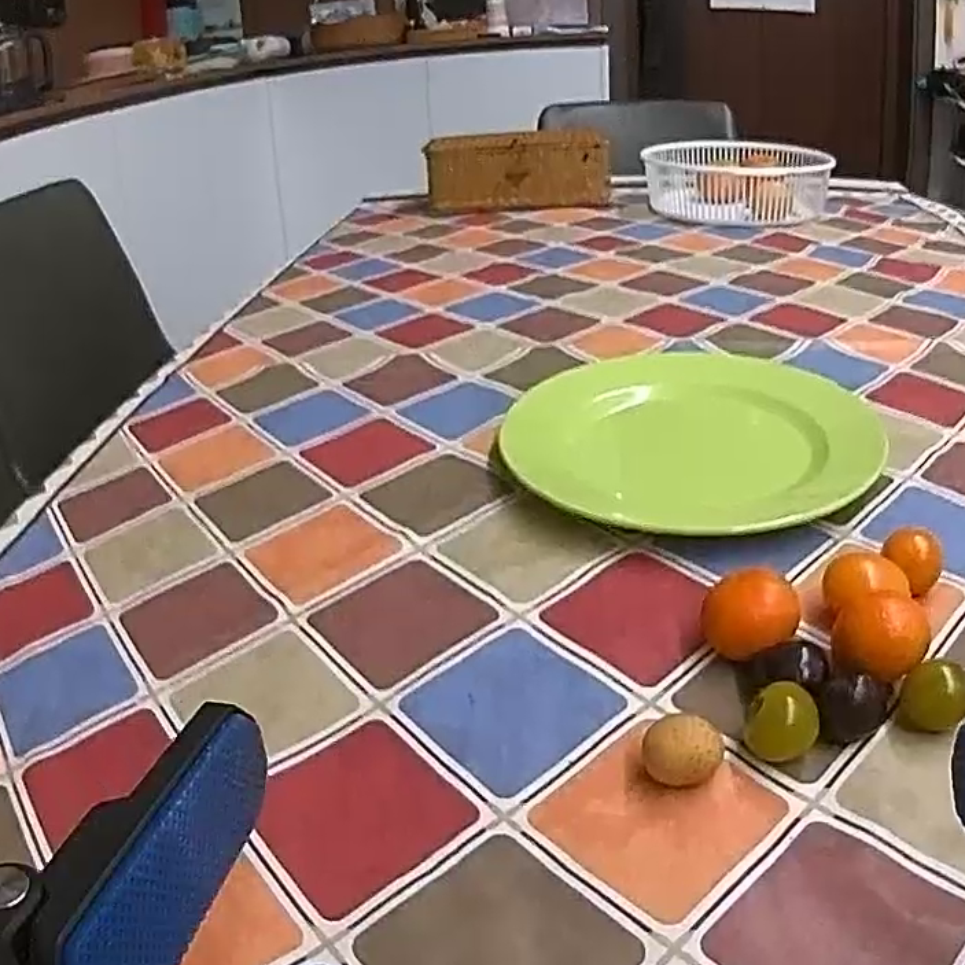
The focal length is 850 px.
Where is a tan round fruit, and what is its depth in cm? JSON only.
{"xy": [682, 750], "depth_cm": 27.3}
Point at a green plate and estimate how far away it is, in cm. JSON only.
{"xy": [667, 439], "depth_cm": 50.2}
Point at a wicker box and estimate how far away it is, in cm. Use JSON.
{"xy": [468, 168], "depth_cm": 109.1}
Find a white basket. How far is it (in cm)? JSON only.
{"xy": [698, 180], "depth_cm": 98.0}
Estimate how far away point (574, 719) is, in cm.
31.3
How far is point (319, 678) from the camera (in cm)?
33.3
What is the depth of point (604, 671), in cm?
33.6
